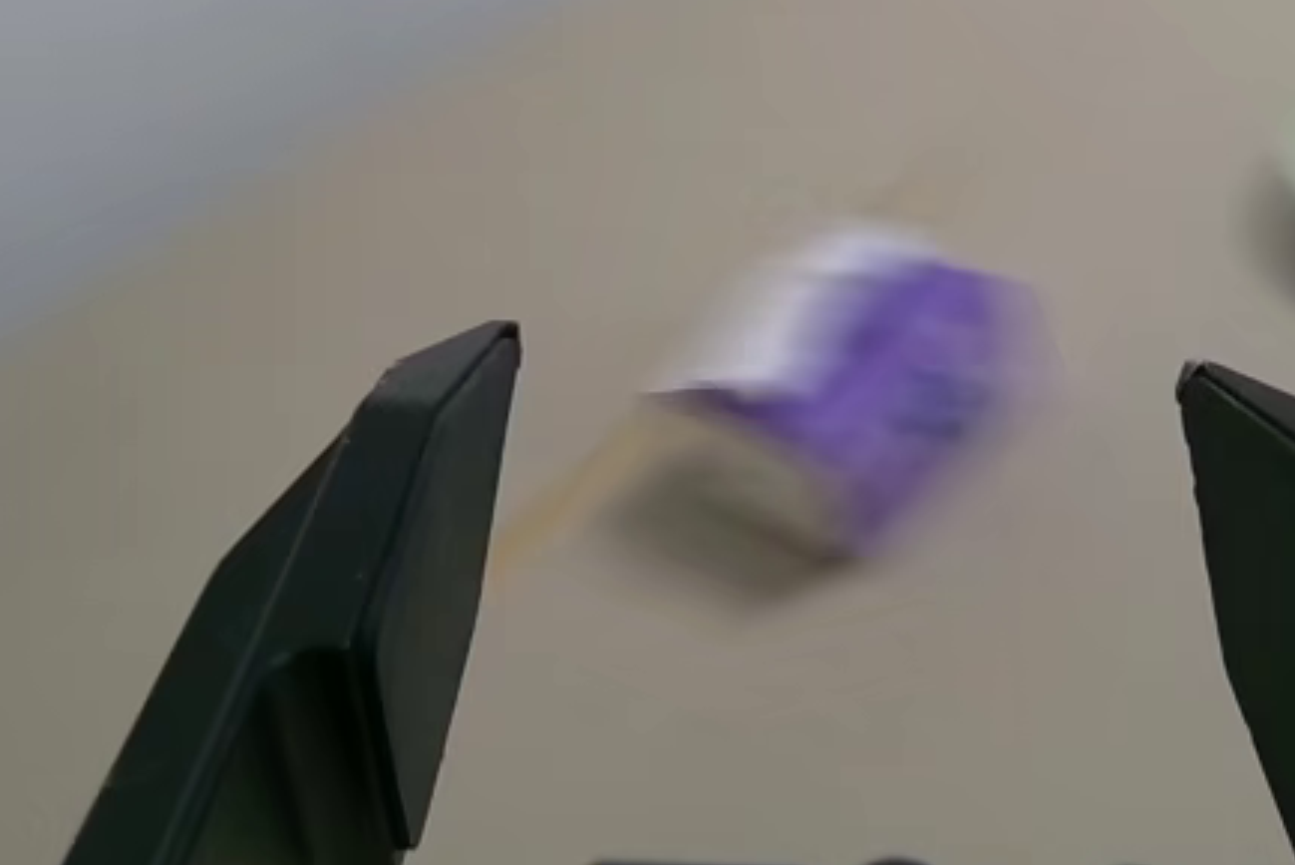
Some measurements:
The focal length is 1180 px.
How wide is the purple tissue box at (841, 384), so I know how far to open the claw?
13.4 cm

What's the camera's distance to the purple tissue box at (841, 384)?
44.7 cm

